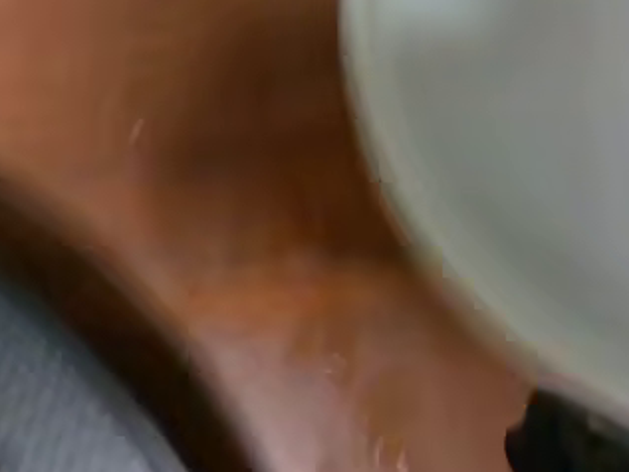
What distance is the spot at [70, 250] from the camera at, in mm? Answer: Approx. 164 millimetres.
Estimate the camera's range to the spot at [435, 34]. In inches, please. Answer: Approx. 6.2 inches.
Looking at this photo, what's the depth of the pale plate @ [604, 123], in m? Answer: Approx. 0.161 metres.
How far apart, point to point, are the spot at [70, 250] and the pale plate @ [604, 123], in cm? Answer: Approx. 13.3 centimetres.
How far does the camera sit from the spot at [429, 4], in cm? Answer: Approx. 15.7 centimetres.
